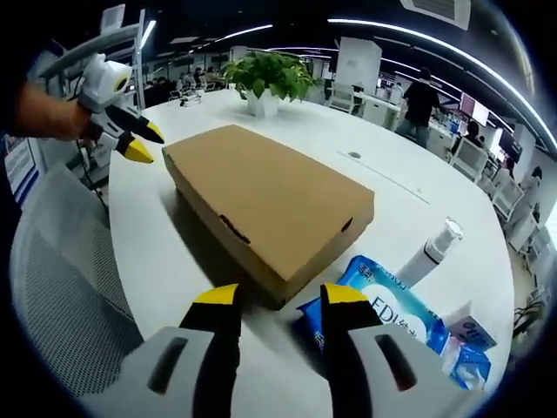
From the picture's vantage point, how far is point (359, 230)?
0.628 ft

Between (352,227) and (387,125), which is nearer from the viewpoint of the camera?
(352,227)

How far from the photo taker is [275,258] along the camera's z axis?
0.418 feet

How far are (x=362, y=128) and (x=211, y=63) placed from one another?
271.95 inches

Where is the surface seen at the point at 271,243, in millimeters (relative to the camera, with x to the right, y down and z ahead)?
(-6, 28, 137)

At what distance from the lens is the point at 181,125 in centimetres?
63.0

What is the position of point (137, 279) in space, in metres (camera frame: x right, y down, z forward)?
(-0.190, 0.100, 0.177)

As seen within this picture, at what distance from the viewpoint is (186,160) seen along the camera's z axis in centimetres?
22.9

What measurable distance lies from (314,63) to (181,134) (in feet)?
20.659

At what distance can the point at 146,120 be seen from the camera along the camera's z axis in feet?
0.755

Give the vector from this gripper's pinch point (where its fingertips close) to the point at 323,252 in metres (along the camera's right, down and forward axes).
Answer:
(0.024, -0.018, 0.013)

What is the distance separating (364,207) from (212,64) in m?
7.394

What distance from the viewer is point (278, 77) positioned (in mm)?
572

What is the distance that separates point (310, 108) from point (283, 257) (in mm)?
1023

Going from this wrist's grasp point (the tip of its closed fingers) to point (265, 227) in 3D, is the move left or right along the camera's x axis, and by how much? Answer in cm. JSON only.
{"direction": "left", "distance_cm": 2.3}

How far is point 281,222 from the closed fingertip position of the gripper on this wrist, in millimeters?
50

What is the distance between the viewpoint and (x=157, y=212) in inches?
10.72

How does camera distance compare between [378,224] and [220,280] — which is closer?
[220,280]

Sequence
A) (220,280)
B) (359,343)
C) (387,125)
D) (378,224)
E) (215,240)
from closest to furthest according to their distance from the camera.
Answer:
(359,343) < (220,280) < (215,240) < (378,224) < (387,125)

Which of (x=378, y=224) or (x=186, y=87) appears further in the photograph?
(x=186, y=87)

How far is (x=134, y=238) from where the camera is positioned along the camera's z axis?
0.225 metres

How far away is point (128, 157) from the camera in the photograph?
0.619 ft

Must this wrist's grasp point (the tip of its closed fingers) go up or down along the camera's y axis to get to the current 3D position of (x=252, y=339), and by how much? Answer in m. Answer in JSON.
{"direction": "down", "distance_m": 0.082}

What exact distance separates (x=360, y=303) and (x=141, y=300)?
23.9cm

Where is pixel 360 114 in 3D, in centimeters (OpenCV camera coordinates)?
(148.7, -166.9, 281.6)

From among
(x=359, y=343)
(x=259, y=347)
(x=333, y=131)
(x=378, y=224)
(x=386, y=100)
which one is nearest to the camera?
(x=359, y=343)

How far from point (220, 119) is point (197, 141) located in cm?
48.4
